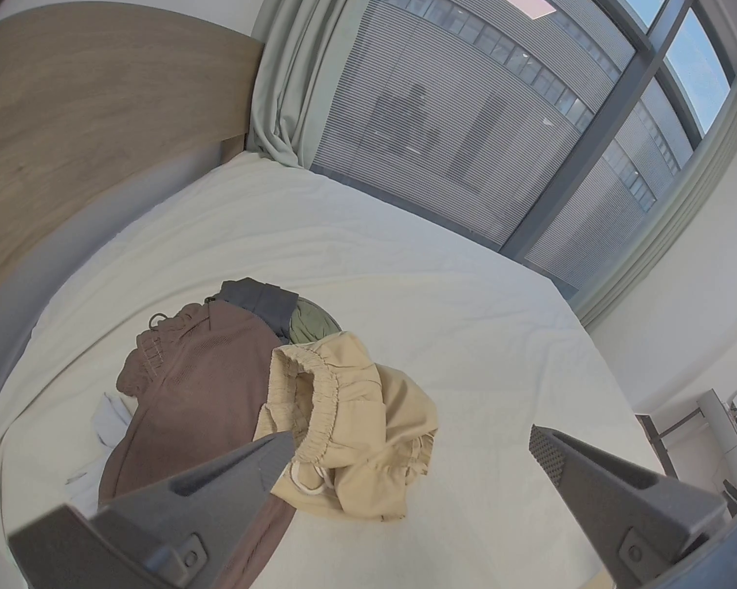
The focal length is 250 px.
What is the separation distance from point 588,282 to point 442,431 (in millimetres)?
1794

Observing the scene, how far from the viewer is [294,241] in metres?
0.661

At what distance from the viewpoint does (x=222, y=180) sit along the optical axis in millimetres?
755

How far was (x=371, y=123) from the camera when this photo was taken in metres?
1.093

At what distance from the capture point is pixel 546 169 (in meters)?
1.156

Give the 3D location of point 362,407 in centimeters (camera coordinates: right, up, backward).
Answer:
(-1.0, -13.2, -28.1)

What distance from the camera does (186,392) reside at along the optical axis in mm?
266

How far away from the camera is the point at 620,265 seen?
120.4 centimetres

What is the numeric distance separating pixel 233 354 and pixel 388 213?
906mm

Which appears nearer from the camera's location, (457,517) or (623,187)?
(457,517)

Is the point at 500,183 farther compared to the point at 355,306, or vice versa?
the point at 500,183

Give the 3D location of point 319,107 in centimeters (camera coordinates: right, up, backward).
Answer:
(-22.6, 77.7, -92.1)

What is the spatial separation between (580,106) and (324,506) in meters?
1.887

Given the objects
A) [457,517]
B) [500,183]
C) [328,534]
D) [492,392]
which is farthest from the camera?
[500,183]

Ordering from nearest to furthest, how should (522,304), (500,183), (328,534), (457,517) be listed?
(328,534), (457,517), (522,304), (500,183)

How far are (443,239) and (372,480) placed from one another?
3.397 feet

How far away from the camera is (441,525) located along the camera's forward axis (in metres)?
0.285

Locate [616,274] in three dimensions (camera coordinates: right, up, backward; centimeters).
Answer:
(171.0, 16.7, -124.7)

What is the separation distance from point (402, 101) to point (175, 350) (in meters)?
1.282

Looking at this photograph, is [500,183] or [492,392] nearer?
[492,392]

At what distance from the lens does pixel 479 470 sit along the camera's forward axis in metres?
0.372

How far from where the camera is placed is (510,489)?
1.157 ft

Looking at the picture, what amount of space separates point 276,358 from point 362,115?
1178 millimetres
